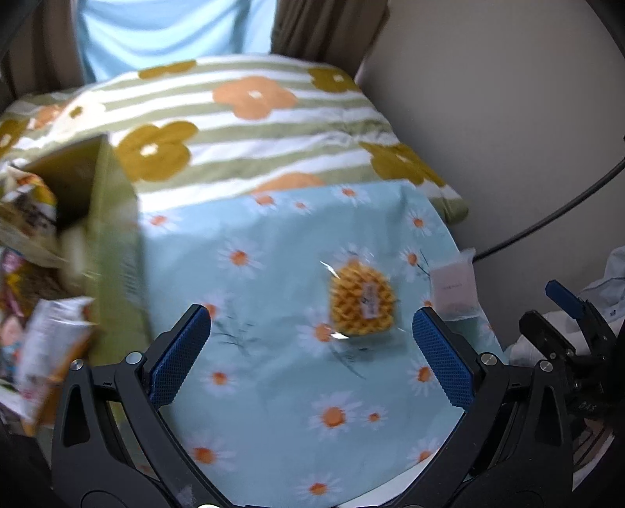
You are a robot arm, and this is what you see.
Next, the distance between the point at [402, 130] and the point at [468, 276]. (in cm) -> 87.8 centimetres
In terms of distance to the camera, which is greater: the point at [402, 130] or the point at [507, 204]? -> The point at [402, 130]
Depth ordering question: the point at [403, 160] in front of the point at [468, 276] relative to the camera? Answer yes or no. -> No
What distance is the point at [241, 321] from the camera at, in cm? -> 24.1 centimetres
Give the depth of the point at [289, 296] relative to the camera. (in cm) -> 26.9 centimetres
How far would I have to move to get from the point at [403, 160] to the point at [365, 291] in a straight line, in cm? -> 53.4 centimetres
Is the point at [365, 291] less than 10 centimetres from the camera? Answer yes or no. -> No
